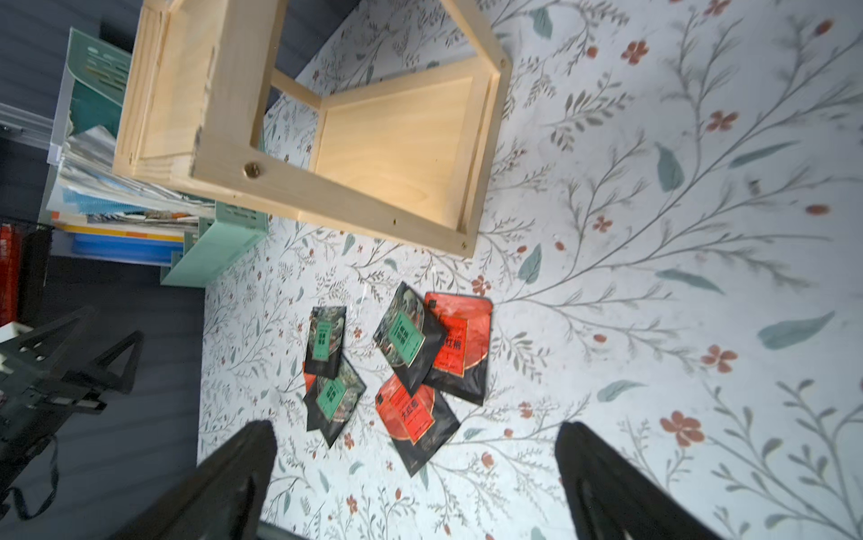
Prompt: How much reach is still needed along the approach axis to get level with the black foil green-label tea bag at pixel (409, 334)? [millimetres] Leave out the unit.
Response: 202

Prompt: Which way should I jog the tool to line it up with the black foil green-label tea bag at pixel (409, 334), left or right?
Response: left

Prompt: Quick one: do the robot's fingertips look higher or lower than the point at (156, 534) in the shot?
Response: higher

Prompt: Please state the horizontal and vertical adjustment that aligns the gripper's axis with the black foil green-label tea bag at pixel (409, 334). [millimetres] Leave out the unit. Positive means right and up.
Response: [-13, -124]

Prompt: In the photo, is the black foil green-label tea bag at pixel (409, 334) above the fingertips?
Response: yes

